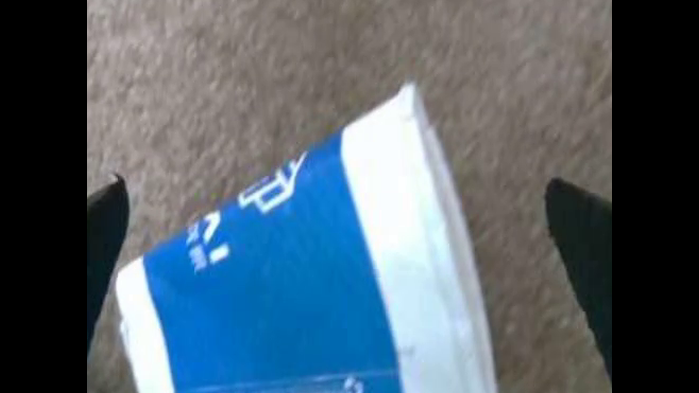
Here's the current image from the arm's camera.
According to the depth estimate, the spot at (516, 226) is 157 mm from the camera.
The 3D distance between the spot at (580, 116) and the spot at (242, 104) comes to 109 mm.
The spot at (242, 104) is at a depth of 186 mm.
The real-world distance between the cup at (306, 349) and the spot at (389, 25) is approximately 82 mm.
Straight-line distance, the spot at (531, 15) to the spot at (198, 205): 123 mm.
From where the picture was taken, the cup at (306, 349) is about 160 mm away.
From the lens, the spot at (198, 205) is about 192 mm away.
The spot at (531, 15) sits 155 mm from the camera.
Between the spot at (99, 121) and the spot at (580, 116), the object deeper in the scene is the spot at (99, 121).
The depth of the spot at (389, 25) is 168 mm.
